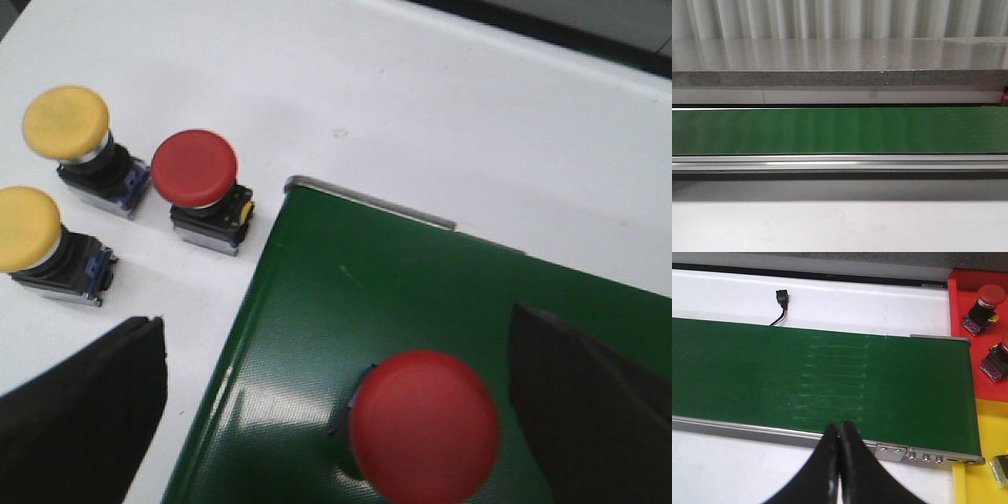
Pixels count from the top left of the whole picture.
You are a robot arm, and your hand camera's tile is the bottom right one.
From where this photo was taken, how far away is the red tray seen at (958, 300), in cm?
46.4 cm
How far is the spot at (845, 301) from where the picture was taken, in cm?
48.3 cm
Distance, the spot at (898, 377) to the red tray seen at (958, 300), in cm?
23.8 cm
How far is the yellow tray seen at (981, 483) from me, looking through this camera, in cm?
31.9 cm
